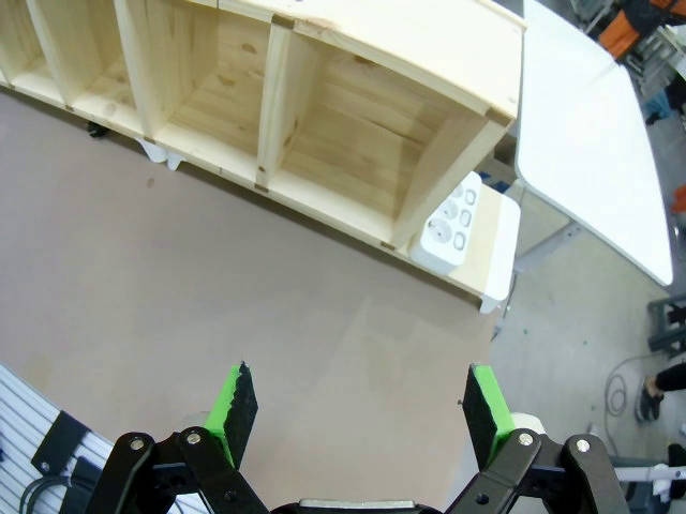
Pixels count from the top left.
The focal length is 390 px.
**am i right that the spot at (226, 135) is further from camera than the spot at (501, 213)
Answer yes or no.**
No.

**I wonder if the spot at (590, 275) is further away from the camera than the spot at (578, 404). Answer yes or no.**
Yes.

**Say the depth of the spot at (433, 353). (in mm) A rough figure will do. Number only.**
556

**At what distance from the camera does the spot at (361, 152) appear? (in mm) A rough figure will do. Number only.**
568

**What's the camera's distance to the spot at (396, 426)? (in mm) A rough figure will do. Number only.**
504

